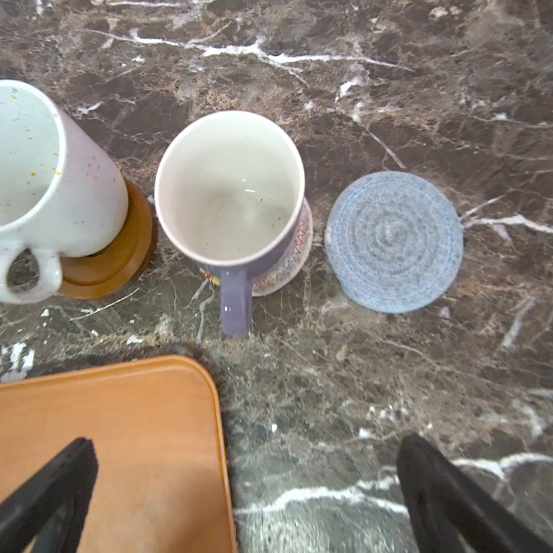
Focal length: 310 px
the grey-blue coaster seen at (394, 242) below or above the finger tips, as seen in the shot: above
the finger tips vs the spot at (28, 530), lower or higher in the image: higher
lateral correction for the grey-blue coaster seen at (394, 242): right
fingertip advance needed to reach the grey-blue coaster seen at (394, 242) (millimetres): 167
